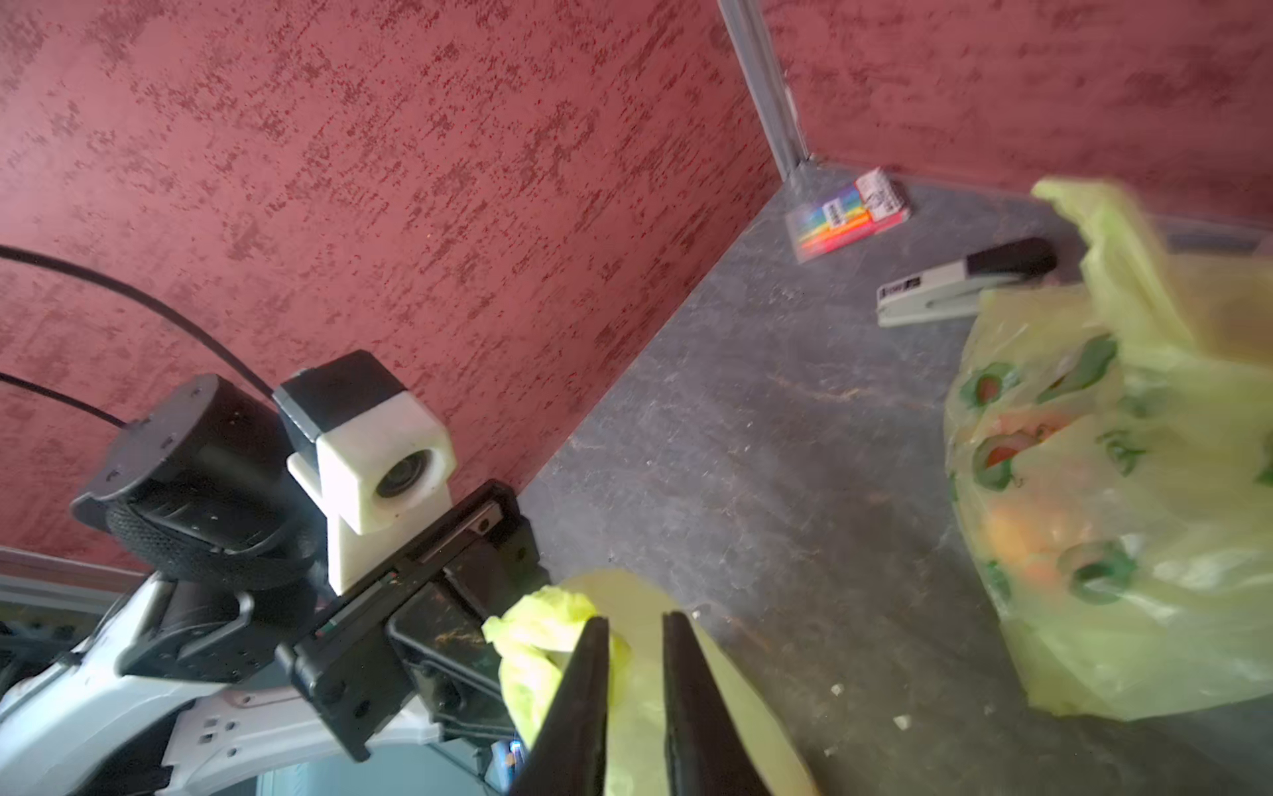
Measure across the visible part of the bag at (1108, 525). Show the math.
Real size ≈ 28.3 cm
Edge pixels: (1108, 184), (1108, 716)
Size in pixels = 716 - 184 = 532 px
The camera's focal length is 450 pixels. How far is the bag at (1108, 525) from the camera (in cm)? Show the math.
Depth = focal length · real size / size in pixels = 450 · 28.3 / 532 = 23.9 cm
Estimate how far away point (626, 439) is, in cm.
64.8
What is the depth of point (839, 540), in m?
0.43
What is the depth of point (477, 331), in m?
0.62
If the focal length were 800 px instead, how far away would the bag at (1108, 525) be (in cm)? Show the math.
Depth = focal length · real size / size in pixels = 800 · 28.3 / 532 = 42.6 cm
